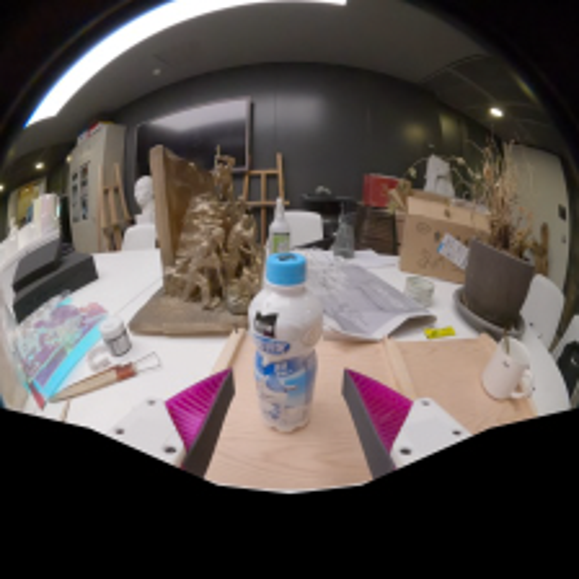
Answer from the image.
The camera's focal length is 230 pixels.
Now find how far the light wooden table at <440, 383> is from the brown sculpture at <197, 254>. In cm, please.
50.4 centimetres

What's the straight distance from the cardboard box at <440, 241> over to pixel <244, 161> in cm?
206.7 centimetres

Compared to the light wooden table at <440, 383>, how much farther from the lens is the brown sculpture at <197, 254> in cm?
14.3 centimetres

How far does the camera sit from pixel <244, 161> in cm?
204.2 centimetres

